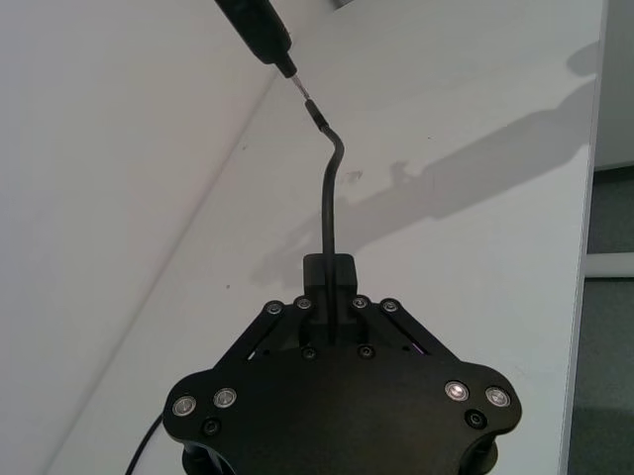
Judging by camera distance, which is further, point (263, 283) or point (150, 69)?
point (150, 69)

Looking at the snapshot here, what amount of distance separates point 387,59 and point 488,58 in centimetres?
18.3

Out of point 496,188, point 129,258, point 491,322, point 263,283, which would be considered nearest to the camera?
point 491,322

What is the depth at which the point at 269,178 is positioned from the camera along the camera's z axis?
23.29 inches

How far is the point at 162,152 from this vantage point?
2.087ft

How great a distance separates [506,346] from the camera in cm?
25.0

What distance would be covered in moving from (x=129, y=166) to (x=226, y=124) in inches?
9.05

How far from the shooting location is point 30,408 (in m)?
0.45

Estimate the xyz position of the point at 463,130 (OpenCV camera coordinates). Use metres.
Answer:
(0.157, -0.116, 0.413)

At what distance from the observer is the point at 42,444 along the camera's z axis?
1.482 ft

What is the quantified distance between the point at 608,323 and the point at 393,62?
80.7cm

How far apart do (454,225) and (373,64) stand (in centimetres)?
39.8

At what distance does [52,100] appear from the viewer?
1.691 feet

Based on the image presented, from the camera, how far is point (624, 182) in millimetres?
1120

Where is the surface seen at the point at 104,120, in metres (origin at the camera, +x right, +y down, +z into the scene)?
(-0.310, -0.175, 0.566)

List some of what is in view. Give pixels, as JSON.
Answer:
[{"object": "cord", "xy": [327, 187]}]

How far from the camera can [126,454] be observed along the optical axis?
394 mm
